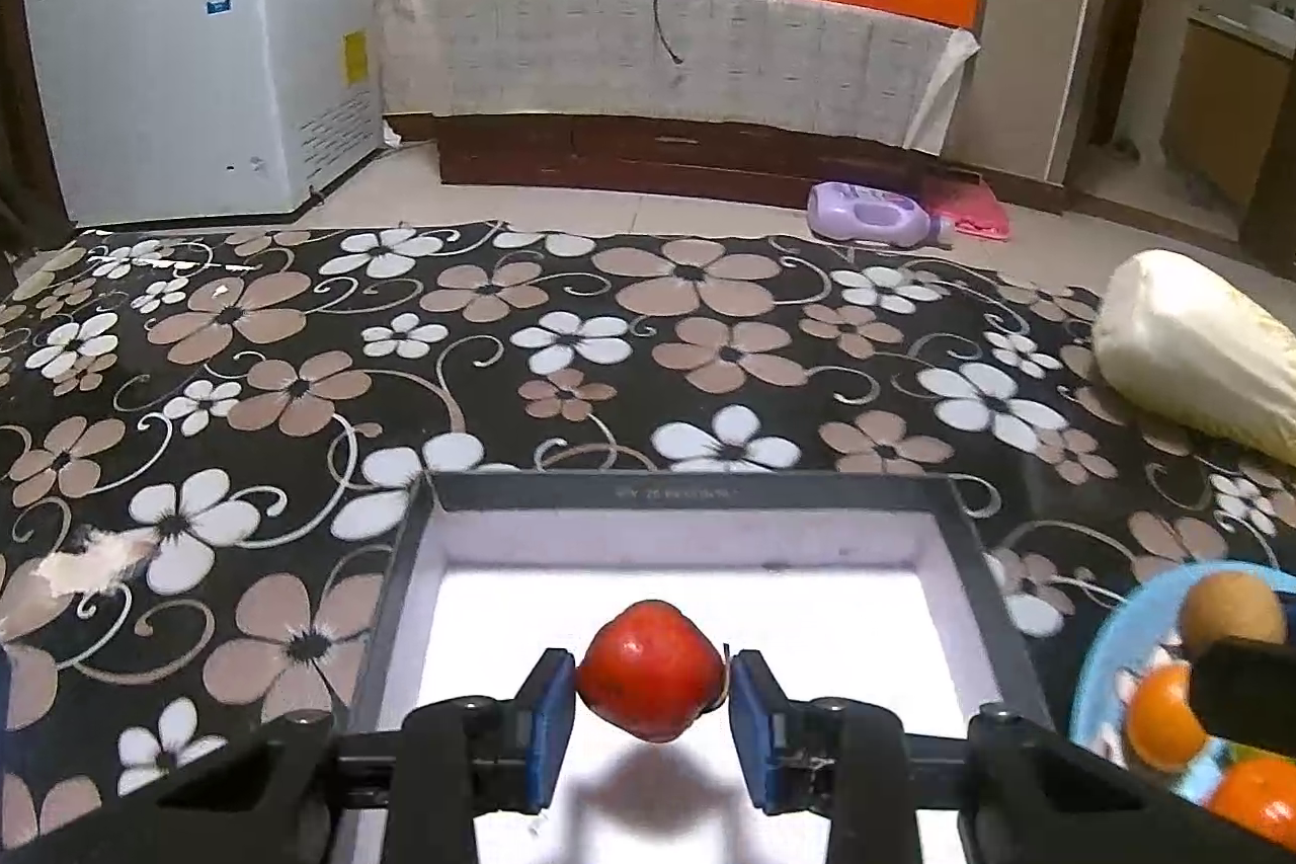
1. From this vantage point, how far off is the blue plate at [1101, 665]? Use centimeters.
19.7 centimeters
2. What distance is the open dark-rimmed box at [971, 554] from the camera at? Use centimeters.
22.2 centimeters
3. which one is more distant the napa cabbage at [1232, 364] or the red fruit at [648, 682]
The napa cabbage
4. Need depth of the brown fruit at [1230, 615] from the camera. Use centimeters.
11.1 centimeters
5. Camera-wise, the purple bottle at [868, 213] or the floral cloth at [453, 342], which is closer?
The floral cloth
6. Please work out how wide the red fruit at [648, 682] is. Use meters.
0.028 meters
